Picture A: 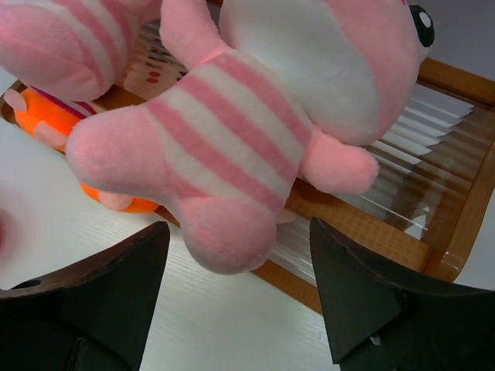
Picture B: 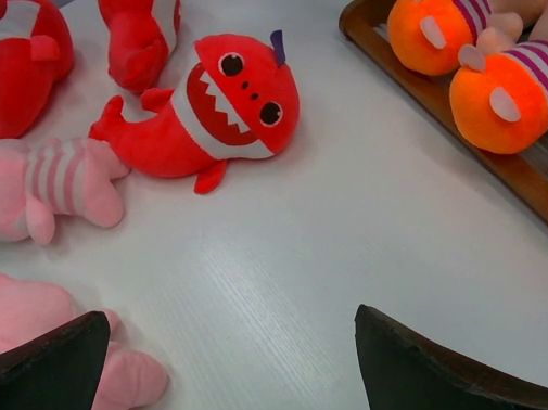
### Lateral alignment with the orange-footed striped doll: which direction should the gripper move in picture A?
Left

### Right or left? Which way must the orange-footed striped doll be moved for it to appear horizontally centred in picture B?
Left

